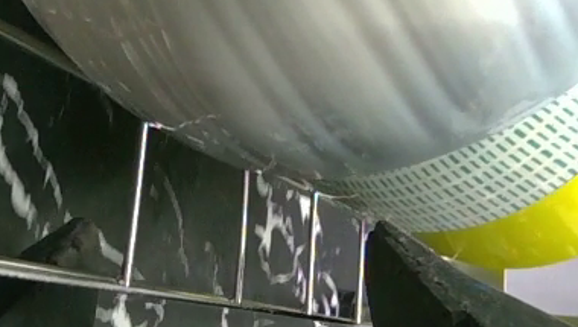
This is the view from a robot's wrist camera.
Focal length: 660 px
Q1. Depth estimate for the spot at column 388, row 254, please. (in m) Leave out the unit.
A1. 0.125

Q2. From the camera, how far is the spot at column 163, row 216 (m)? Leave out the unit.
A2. 0.206

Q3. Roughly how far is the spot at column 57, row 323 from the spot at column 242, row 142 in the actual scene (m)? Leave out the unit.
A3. 0.050

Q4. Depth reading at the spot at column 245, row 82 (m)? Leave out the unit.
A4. 0.078

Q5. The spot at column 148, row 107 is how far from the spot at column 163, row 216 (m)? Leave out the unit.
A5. 0.119

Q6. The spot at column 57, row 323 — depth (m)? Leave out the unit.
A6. 0.110

